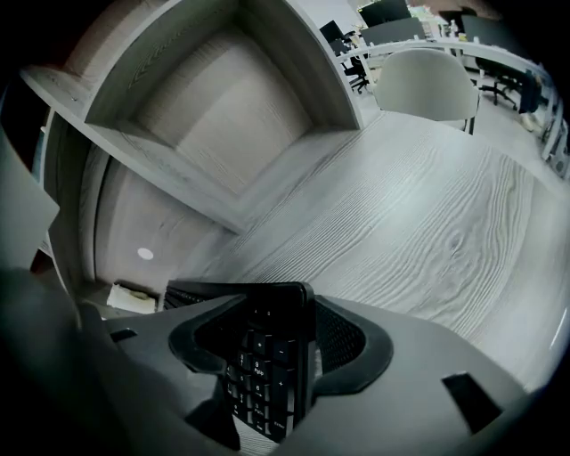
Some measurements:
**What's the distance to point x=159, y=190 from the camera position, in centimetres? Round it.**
22cm.

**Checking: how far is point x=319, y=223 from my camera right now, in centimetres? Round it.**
14cm.

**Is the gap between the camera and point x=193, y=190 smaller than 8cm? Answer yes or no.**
No.

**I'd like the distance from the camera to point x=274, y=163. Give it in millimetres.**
270mm.

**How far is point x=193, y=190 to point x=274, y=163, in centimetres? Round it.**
17cm.

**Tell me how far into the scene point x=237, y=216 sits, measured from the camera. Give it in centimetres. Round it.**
23cm.

